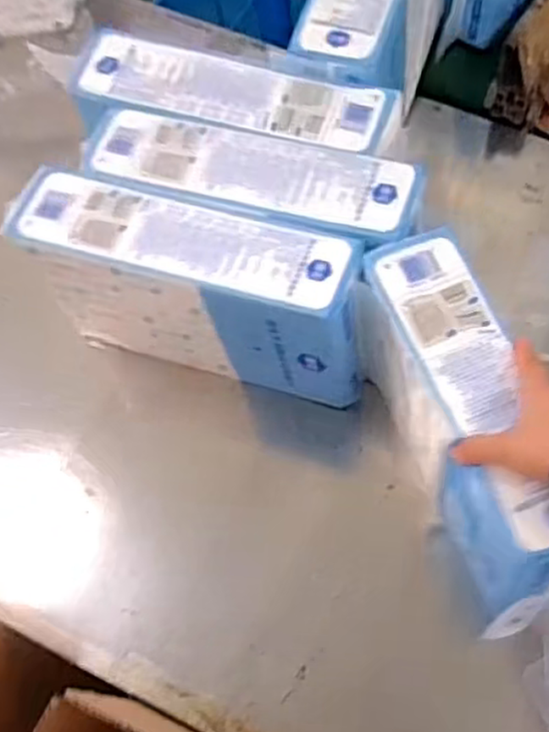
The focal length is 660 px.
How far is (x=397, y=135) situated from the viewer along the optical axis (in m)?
0.700

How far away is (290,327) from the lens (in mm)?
628

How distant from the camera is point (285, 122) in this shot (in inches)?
28.21

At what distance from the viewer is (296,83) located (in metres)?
0.732

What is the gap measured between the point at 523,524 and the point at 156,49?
59.7 cm

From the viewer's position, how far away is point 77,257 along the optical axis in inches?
26.01

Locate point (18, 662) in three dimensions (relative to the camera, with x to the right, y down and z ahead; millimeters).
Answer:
(-254, 298, 646)

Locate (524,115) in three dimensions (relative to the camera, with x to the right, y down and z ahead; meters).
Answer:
(0.310, -0.286, 0.876)

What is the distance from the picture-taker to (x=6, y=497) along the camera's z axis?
29.50 inches

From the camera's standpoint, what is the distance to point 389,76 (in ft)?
2.440

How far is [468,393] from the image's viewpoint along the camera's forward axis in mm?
535

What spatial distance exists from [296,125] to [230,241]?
0.141 m

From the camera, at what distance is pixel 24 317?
89.2 centimetres

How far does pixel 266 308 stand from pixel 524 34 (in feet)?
1.632

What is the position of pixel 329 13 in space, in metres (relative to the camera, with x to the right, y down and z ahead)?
(0.064, -0.318, 0.752)
